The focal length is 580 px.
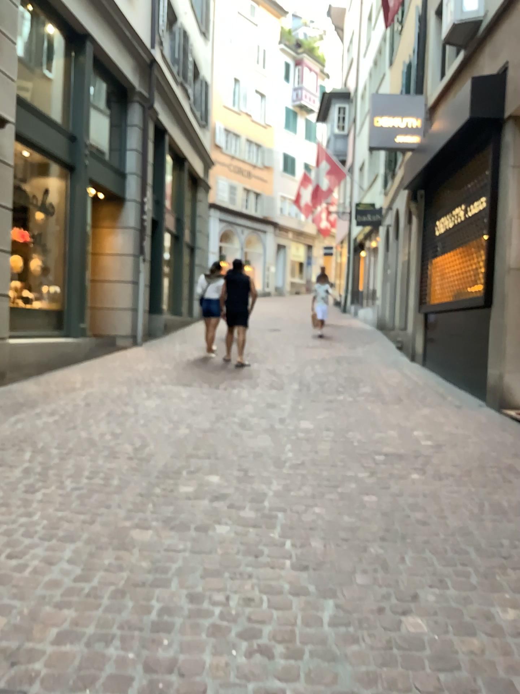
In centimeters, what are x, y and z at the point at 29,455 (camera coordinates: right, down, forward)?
(-159, 81, 406)

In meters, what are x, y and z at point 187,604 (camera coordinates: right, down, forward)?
(-0.28, 1.03, 2.28)

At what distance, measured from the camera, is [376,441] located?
459 cm

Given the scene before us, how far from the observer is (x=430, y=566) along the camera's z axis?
8.61 ft

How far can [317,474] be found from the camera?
151 inches

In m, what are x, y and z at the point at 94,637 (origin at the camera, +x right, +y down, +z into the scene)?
(-0.58, 1.05, 2.07)

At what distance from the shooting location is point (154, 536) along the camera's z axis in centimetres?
287

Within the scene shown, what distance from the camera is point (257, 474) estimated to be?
3.83 meters

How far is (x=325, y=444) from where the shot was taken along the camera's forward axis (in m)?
4.51

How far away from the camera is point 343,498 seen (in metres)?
3.43

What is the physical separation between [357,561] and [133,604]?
102cm

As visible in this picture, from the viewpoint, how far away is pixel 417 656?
2010mm

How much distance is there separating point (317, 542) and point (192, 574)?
665 mm

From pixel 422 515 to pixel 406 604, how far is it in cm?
95

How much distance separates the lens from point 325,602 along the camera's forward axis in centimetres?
232

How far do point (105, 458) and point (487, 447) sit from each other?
286cm
